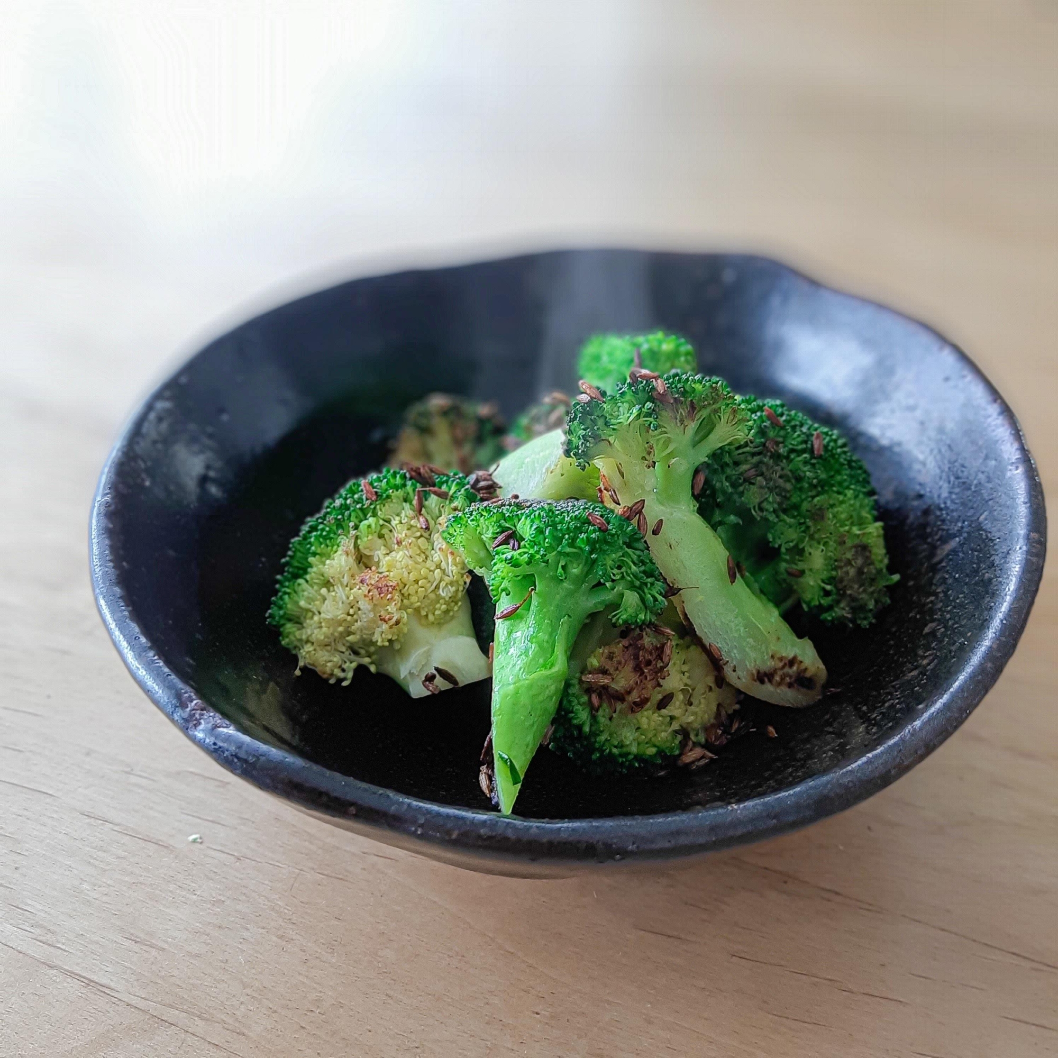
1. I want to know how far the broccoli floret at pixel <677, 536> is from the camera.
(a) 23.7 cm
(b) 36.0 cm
(a)
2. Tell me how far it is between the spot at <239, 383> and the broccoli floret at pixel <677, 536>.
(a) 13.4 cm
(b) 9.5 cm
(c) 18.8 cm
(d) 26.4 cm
(b)
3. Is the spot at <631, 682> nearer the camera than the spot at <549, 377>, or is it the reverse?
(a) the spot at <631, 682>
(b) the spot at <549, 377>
(a)
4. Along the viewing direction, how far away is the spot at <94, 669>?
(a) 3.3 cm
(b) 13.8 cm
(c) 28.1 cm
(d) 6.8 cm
(c)
